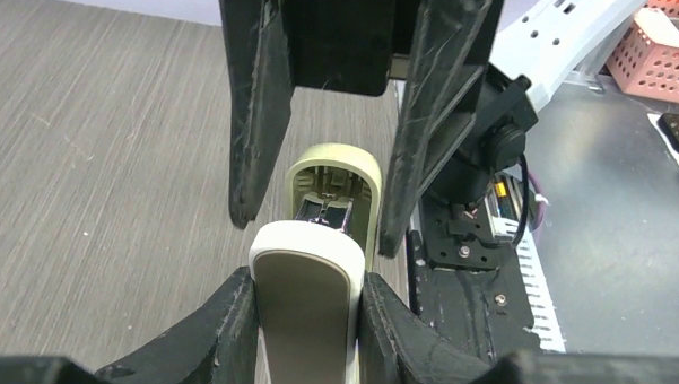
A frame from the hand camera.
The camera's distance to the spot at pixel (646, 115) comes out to 71.0 cm.
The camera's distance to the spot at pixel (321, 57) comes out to 19.7 cm.
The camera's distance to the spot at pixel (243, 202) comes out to 15.4 cm.
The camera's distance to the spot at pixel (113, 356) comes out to 34.9 cm.
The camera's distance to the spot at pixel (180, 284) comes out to 40.0 cm.
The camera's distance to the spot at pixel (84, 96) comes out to 53.5 cm.
